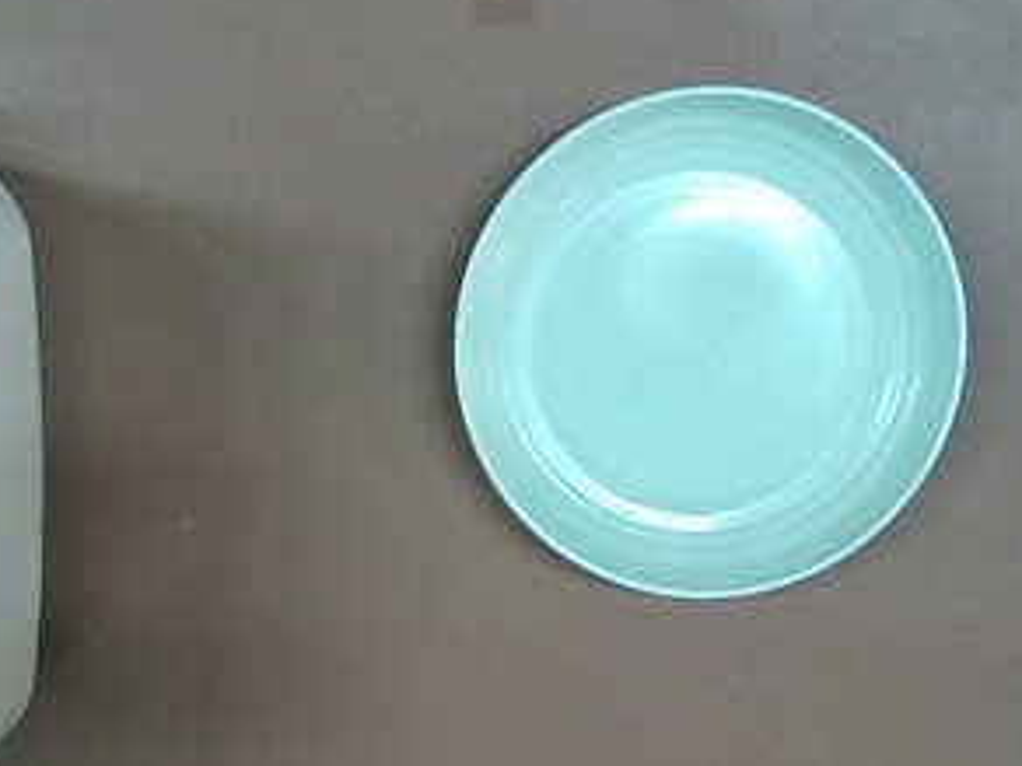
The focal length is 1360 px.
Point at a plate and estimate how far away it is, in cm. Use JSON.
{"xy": [708, 309], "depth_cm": 54.1}
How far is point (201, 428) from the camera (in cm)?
55.4
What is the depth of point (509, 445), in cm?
54.0
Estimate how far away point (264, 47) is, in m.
0.534
